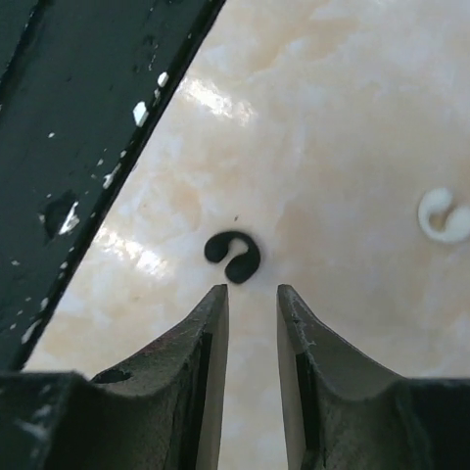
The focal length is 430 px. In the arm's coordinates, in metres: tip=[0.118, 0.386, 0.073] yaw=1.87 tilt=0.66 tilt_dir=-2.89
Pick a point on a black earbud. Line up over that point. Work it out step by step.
Black earbud: pixel (244, 263)
Where the gripper would land: (250, 254)
Offset right in the image ≈ -0.003 m
Offset up in the image ≈ -0.004 m
Image right, in the arm's axes = (cos(yaw), sin(yaw)) = (cos(1.87), sin(1.87)) = (-0.295, 0.956)
Image up, in the arm's axes = (-sin(yaw), cos(yaw)) = (-0.956, -0.295)
Move = offset right × image right + offset up × image up = -0.003 × (-0.295, 0.956) + (-0.004) × (-0.956, -0.295) = (0.005, -0.002) m
Goal = tip + move = (0.118, 0.386) + (0.005, -0.002) = (0.123, 0.384) m
Distance to move = √(0.005² + (-0.002)²) = 0.005 m
Lined up to begin with (within 0.02 m)? 0.005 < 0.02, so yes
